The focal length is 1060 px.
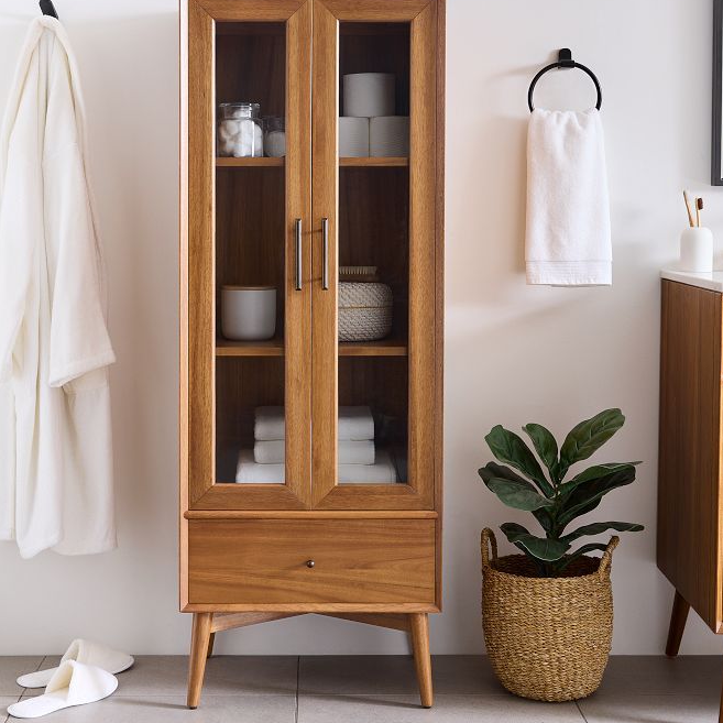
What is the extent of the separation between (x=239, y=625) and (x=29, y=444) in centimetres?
67

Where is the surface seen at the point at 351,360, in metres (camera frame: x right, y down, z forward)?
(-0.02, 0.00, 2.36)

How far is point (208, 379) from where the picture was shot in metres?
2.35

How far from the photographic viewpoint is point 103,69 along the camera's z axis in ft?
8.68

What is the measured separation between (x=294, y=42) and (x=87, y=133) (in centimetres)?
63

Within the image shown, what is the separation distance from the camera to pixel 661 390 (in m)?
2.73

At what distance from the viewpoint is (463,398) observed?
9.00 ft

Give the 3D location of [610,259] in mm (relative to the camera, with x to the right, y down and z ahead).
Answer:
(614, -253, 2601)

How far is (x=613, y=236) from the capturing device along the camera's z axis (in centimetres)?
271

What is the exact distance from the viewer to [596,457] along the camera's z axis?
2.77m

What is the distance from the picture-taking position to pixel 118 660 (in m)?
2.66

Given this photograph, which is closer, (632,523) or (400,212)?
(400,212)

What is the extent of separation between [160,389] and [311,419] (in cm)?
56

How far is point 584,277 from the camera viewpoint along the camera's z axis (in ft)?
8.50

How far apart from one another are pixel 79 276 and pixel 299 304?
0.56 meters

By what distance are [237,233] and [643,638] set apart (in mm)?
1518

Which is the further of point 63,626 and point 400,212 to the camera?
point 63,626

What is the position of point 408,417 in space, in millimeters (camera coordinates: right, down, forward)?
(106, 126, 2363)

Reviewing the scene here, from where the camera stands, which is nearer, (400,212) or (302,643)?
(400,212)

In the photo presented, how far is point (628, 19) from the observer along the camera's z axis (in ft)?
8.73

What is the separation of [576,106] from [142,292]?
120cm
